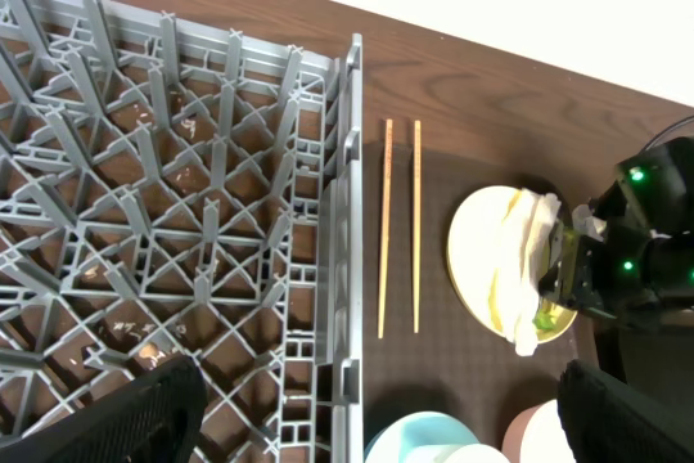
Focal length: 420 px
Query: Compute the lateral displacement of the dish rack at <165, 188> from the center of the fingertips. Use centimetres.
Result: left 18.8 centimetres
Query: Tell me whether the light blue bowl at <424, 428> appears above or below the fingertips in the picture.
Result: below
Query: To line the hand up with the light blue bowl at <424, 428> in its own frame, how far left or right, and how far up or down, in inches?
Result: right 1.4 inches; down 9.0 inches
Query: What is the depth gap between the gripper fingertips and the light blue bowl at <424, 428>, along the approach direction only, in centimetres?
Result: 16.9 centimetres
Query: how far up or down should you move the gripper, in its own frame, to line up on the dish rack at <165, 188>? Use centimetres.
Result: down 5.3 centimetres
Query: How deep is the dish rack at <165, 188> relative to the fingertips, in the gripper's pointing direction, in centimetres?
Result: 27.0 centimetres
